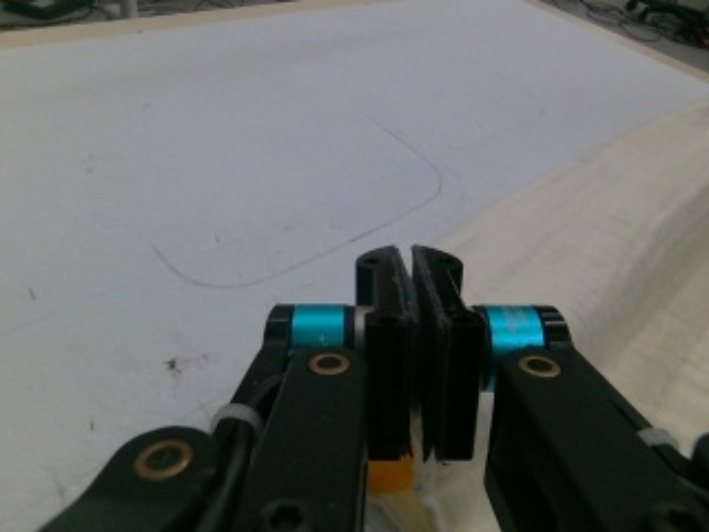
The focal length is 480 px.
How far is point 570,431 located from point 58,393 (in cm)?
14.1

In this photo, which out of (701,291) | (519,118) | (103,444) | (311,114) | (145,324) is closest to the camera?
(103,444)

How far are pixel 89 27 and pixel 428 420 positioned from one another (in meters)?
0.350

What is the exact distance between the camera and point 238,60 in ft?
1.014

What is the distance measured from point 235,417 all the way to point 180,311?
111 mm

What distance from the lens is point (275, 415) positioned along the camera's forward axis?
0.060 m

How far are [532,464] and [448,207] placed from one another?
0.589 ft

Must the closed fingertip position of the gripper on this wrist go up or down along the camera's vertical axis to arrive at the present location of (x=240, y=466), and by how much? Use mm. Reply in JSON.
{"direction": "down", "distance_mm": 17}

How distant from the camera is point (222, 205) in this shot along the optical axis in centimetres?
21.0

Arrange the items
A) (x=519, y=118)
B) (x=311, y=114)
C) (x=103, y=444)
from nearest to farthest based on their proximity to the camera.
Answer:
(x=103, y=444), (x=311, y=114), (x=519, y=118)

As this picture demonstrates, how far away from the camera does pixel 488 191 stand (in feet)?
0.809

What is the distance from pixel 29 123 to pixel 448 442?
249 millimetres

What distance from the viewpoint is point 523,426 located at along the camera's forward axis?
64 millimetres

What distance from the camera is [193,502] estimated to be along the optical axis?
0.165ft

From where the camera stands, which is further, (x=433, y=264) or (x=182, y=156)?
(x=182, y=156)

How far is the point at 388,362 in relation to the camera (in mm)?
79

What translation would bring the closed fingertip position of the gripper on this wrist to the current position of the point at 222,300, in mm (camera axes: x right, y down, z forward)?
(-58, 5, 60)

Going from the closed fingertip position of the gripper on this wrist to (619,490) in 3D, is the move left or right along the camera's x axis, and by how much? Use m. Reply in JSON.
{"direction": "right", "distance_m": 0.017}

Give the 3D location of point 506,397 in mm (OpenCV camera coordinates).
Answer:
(22, 19, 71)

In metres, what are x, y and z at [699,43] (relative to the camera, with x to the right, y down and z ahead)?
(2.024, -1.309, 2.791)

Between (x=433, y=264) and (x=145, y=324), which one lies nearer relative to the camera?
(x=433, y=264)

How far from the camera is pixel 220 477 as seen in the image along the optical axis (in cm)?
5.6

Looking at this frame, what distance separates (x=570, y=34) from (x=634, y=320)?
1.205 feet

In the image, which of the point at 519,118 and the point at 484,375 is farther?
the point at 519,118

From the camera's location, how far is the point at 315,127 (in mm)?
266

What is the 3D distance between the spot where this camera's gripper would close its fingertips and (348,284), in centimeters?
7.5

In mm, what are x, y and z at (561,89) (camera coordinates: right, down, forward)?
(154, -131, 355)
